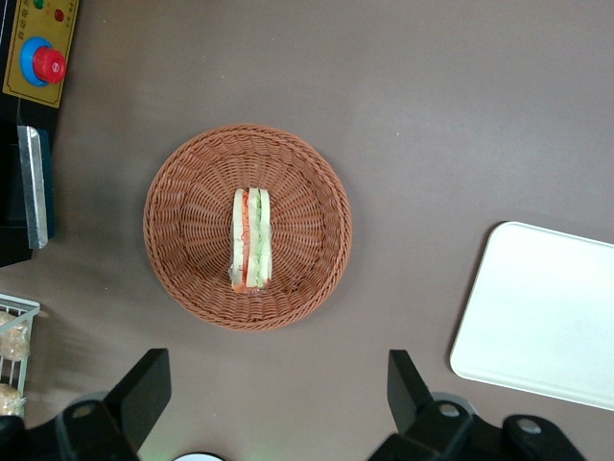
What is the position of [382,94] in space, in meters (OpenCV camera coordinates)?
(0.105, -0.203, 0.534)

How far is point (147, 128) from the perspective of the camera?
54.8cm

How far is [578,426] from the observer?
625mm

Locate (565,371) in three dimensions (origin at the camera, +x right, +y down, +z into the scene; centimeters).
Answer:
(41.9, 22.2, 60.5)

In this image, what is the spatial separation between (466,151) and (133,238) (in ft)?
1.716

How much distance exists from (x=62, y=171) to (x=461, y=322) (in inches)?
26.06

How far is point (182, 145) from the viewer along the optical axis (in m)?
0.501

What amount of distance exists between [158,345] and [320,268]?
30.3 centimetres

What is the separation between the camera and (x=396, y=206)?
0.563m

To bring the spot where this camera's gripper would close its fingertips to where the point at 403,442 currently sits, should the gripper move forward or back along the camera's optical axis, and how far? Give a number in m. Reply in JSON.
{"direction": "back", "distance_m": 0.078}

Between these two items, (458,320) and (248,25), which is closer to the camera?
(248,25)

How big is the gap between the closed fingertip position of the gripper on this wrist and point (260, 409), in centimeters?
53.1

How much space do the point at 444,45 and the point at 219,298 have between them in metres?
0.491

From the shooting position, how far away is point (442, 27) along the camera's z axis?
0.517m

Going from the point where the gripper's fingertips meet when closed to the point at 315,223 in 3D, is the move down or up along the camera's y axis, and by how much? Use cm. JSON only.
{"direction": "up", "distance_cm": 7.1}

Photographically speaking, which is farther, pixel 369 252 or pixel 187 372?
pixel 187 372

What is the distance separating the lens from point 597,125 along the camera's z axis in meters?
0.537

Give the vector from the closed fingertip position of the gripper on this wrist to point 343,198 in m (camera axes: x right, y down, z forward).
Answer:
(0.059, -0.103, 0.343)

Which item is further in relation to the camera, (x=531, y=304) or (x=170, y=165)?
(x=531, y=304)

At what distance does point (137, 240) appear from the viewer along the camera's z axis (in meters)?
0.580

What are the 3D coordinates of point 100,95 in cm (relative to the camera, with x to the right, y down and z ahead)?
(-30.6, -20.5, 54.0)

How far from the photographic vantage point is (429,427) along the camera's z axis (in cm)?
9.7

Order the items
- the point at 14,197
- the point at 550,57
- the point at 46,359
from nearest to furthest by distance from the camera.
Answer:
1. the point at 14,197
2. the point at 550,57
3. the point at 46,359

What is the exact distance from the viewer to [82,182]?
1.852ft

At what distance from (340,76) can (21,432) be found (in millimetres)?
527

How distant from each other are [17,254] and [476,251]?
2.174 feet

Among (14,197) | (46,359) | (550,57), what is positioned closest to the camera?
(14,197)
